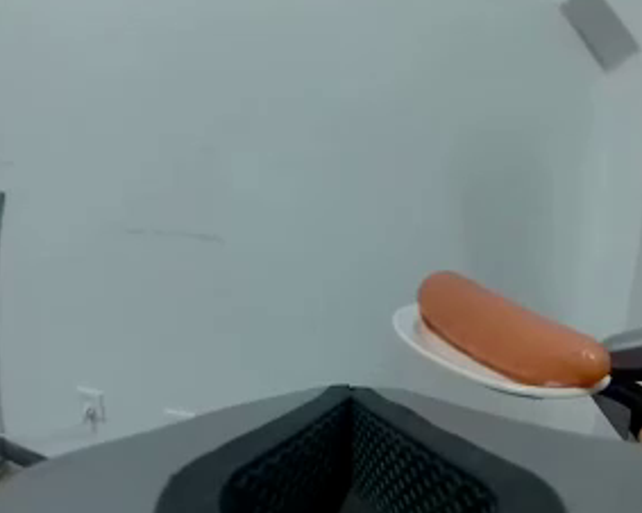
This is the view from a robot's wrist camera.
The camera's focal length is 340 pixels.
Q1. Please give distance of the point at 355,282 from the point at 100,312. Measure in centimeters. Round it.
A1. about 65 centimeters

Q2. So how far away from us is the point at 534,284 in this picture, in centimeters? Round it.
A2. about 79 centimeters

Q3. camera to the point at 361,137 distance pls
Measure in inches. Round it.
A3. about 29 inches

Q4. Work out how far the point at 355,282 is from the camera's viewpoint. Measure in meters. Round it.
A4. about 0.79 meters

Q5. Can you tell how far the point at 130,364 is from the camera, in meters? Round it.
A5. about 0.83 meters

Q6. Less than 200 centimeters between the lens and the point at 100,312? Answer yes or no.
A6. yes

